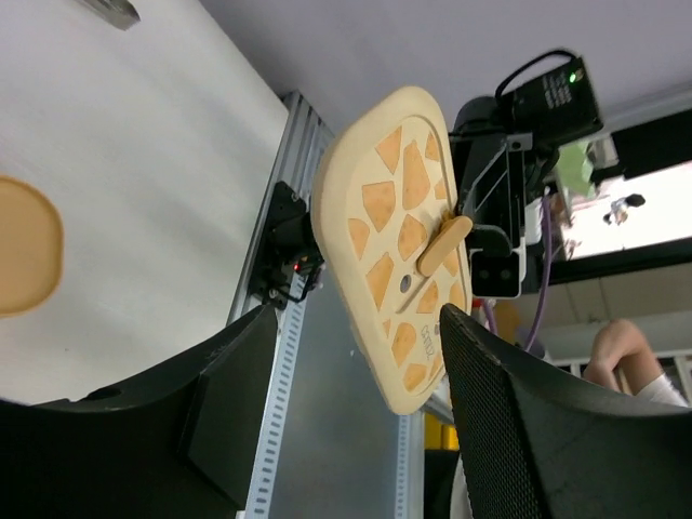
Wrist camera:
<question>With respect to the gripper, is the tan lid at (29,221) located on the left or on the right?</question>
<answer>Left</answer>
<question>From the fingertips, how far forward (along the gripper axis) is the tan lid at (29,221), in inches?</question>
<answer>5.4 inches</answer>
